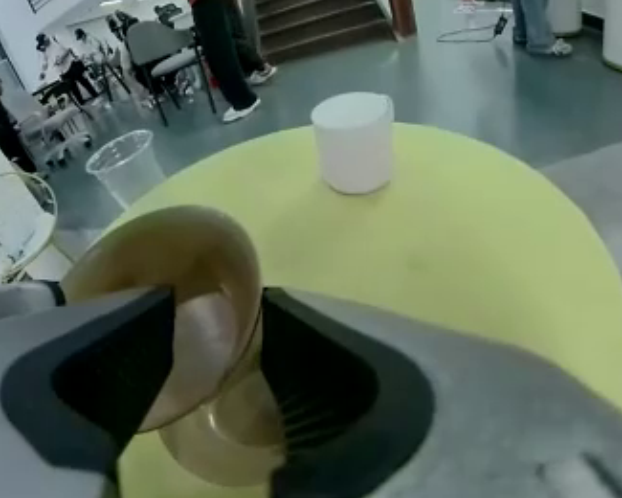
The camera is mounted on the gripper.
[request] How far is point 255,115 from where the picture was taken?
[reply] The depth is 66.2 inches.
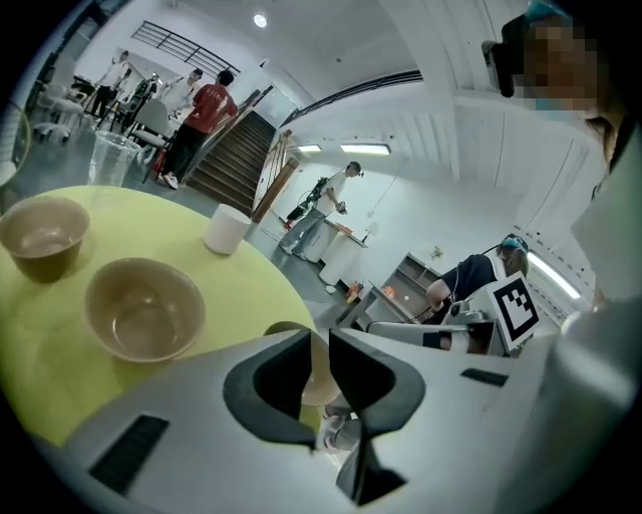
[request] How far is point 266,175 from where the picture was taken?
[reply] The depth is 123.2 inches.
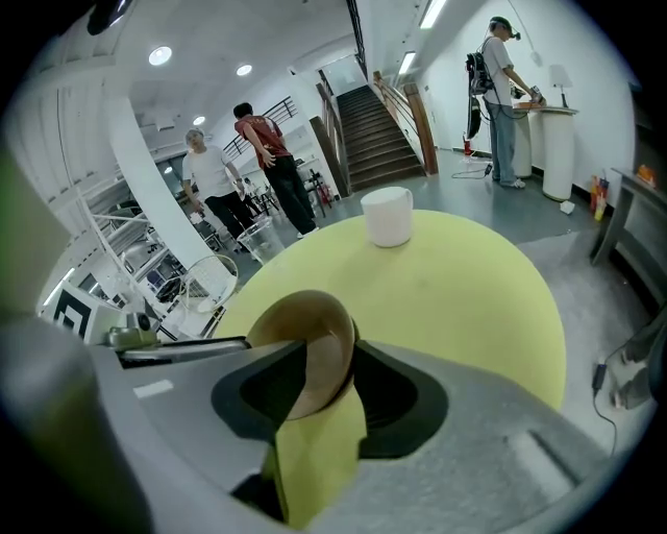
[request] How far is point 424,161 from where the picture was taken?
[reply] The depth is 71.1 inches.
